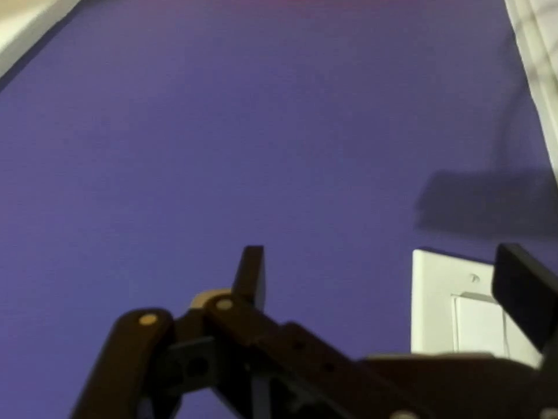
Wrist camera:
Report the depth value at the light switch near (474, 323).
0.257 meters
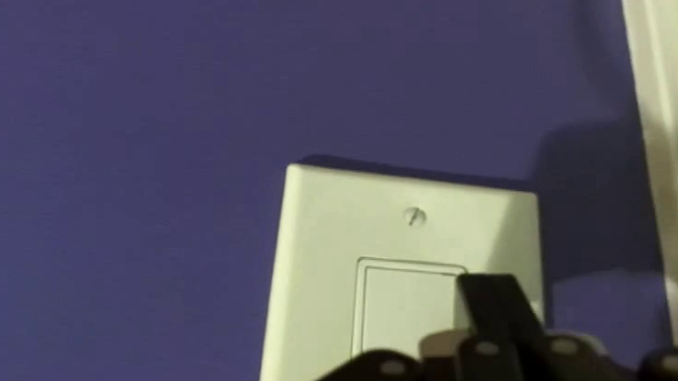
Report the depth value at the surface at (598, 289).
0.209 meters
